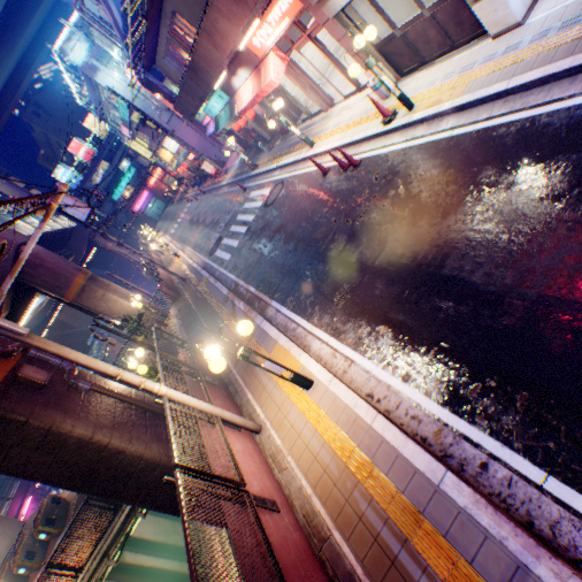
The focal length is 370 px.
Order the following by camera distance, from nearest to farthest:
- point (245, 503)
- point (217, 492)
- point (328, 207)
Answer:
point (217, 492), point (245, 503), point (328, 207)

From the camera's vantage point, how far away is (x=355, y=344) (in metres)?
7.10

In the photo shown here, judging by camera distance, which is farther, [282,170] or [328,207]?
[282,170]

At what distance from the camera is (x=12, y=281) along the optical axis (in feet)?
18.5

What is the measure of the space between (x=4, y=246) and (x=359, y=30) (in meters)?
10.1

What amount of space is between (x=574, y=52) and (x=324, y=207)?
661cm

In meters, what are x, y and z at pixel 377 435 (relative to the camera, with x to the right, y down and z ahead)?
(1.27, 2.12, 5.35)

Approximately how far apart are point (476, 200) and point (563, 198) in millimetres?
1430

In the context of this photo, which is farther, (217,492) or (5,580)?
(5,580)

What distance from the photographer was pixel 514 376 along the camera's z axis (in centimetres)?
445

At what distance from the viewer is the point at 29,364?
8.21 m

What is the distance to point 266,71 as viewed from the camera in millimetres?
14025

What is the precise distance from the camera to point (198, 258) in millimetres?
23870

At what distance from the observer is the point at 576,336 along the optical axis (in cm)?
415

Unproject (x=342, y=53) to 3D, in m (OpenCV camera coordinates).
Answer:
(2.54, -11.83, 18.77)

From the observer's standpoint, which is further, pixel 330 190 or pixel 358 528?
pixel 330 190

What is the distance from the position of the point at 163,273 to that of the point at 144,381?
846 inches

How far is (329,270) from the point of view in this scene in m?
9.34

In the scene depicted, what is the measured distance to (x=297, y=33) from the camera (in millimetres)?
18318

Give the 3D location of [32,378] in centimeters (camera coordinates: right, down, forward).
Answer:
(-554, 190, 777)

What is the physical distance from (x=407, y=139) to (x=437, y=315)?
18.3ft

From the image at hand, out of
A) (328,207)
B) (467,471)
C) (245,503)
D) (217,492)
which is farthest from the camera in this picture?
(328,207)

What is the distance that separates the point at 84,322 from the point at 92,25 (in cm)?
4478
